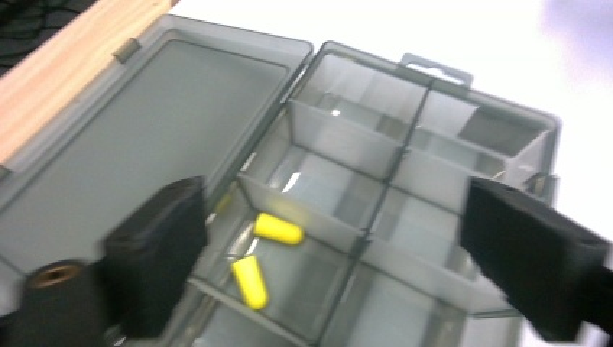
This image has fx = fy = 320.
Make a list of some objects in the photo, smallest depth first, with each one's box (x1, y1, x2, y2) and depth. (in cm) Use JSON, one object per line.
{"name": "yellow foam earplug", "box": [231, 256, 269, 309], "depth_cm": 15.5}
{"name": "yellow foam earplug", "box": [253, 213, 304, 246], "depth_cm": 16.5}
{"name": "gray plastic compartment box", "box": [0, 16, 560, 347], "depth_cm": 18.9}

